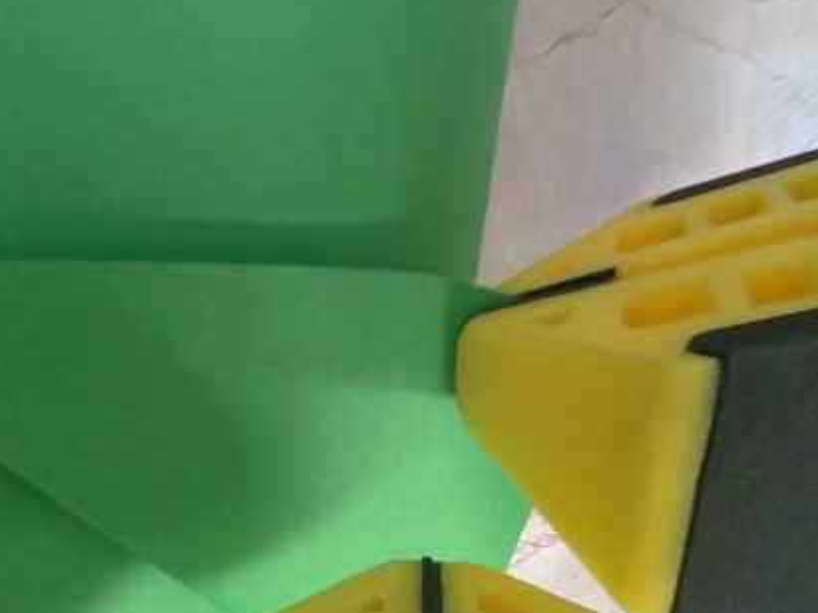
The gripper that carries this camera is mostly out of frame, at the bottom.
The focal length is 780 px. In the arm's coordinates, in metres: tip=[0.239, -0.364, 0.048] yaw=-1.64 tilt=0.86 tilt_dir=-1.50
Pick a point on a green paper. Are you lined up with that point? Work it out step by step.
Green paper: pixel (249, 422)
Going straight down, the gripper lands at: (294, 526)
Error right in the image: about -0.005 m
Error up in the image: about 0.019 m
Image right, in the arm's axes = (cos(yaw), sin(yaw)) = (cos(-1.64), sin(-1.64)) = (-0.069, -0.998)
Image up, in the arm's axes = (-sin(yaw), cos(yaw)) = (0.998, -0.069)
Move = error right * image right + error up * image up = -0.005 * (-0.069, -0.998) + 0.019 * (0.998, -0.069) = (0.019, 0.004) m
Target = tip + move = (0.239, -0.364) + (0.019, 0.004) = (0.258, -0.360) m
Distance to move = sqrt(0.019^2 + 0.004^2) = 0.019 m
Lined up (within 0.02 m)? 0.019 < 0.02, so yes
